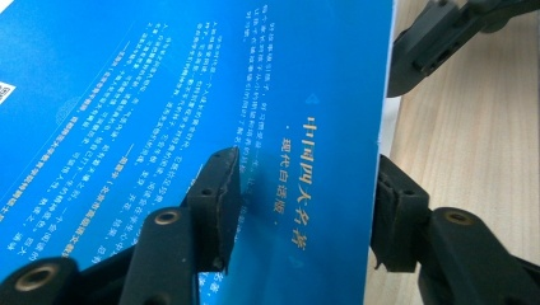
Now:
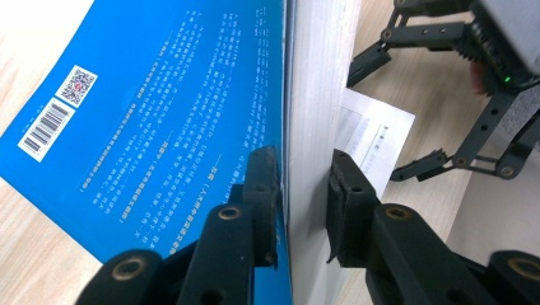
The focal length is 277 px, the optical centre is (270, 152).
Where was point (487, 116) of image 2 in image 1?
moved
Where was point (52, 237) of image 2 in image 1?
out of view
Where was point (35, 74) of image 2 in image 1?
out of view
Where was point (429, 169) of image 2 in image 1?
moved
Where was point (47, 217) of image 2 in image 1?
out of view
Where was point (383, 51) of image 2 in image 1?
moved
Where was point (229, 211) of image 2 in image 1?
on the gripper
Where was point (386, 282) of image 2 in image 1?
on the gripper
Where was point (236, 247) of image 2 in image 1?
on the gripper
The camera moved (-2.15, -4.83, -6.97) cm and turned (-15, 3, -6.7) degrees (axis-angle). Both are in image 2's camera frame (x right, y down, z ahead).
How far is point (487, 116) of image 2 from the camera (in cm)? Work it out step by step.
Match in image 1: it moved, so can't triangulate
Depth by eye ≈ 16.1 cm
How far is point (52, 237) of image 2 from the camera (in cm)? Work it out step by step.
Match in image 1: out of view, so can't triangulate
Depth by eye ≈ 21.0 cm
